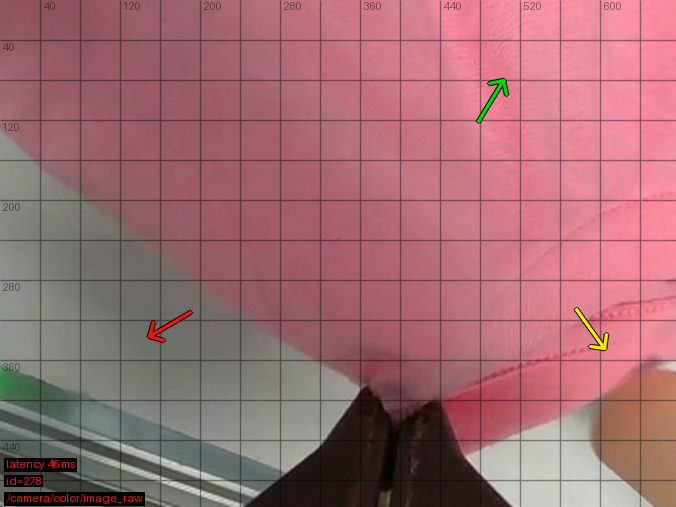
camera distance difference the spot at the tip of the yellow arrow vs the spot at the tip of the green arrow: 0.9 inches
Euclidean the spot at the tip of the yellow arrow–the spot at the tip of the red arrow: 4.4 inches
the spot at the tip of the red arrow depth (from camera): 7.8 inches
